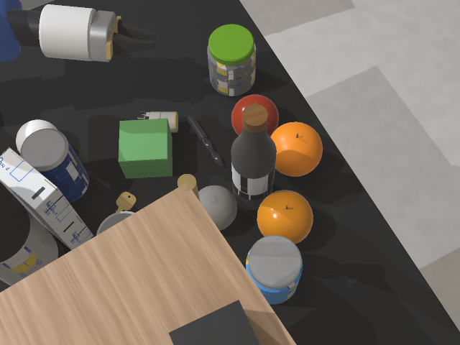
Is the key at <125, 201> nearer the camera than the jar at <274, 267>, or is it the reverse?
The jar is in front.
Is it more than 70 inches from the camera to the bottle at <253, 159>? Answer yes or no.
no
how far is the bottle at <253, 159> from the point at <287, 53> in real life
[inches] No need to be exact.
Roughly 55 inches in a straight line.
Any idea how far the point at <453, 167> is from the jar at <274, 267> (inches)? No need to be exact.
Roughly 51 inches.
200 inches: is the point at <287, 53> farther than that from the camera? Answer yes or no.
no
